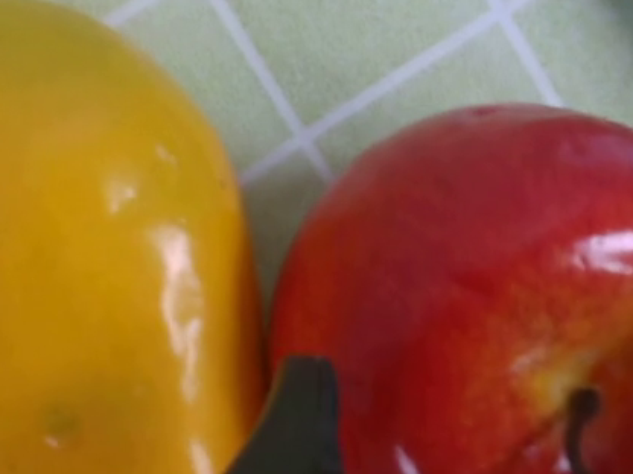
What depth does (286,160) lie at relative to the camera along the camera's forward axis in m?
0.19

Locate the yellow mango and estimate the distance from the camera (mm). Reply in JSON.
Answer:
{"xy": [47, 283], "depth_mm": 138}

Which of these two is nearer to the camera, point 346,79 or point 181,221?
point 181,221

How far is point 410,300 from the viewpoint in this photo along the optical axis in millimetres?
134

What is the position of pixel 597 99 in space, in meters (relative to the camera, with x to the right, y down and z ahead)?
(0.057, -0.028, 0.192)

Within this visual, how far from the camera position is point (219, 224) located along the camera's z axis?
0.505ft

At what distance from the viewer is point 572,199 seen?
133 millimetres

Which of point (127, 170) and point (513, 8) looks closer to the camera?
point (127, 170)

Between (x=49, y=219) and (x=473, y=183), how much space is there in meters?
0.06

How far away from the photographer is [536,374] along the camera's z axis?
5.22 inches

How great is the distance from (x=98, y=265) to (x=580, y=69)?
108 millimetres

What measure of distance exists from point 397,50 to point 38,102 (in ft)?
0.26

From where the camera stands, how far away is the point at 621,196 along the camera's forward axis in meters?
0.13

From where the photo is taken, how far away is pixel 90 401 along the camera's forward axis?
140 millimetres

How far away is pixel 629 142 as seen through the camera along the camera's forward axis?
14.2cm

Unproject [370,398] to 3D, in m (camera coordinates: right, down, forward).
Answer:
(0.008, 0.024, 0.135)

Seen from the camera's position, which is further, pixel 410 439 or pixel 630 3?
pixel 630 3

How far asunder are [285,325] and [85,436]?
0.119 ft
